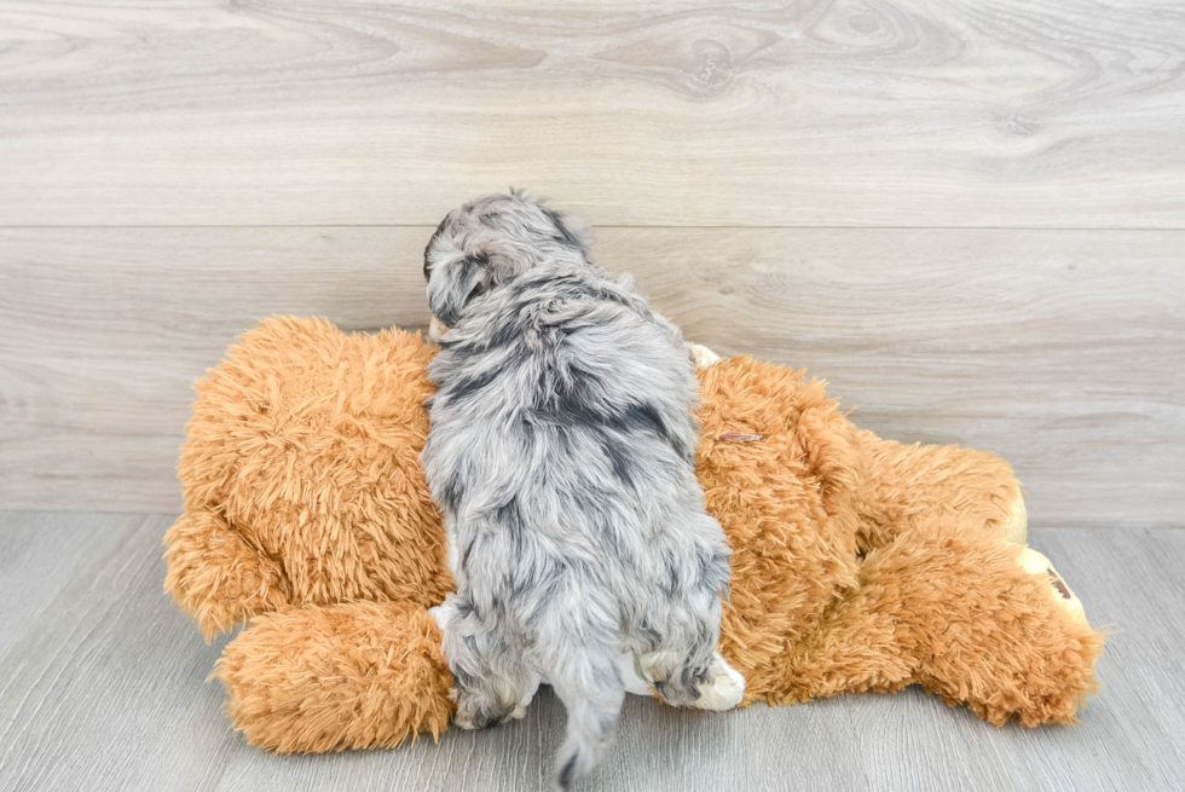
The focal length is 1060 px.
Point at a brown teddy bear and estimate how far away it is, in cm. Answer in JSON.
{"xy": [759, 463], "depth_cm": 64.1}
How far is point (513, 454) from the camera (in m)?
0.580
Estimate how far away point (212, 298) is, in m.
0.781
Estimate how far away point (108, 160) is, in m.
0.745
